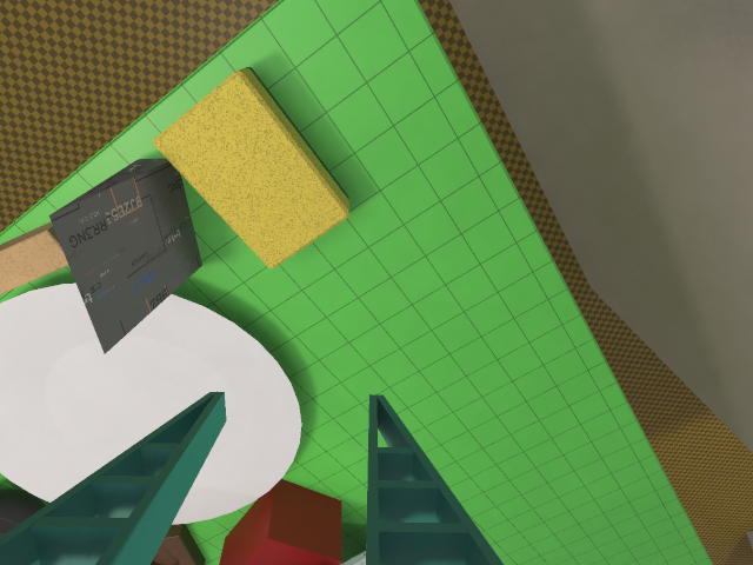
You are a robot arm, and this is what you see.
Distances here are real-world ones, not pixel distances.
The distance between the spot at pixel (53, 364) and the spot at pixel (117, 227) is 17 cm.
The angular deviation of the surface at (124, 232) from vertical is 14 degrees.
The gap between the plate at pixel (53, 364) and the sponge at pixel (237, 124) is 5 cm.
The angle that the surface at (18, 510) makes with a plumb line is 9 degrees.
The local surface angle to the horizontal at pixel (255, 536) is 90 degrees.
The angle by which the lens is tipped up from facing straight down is 29 degrees.
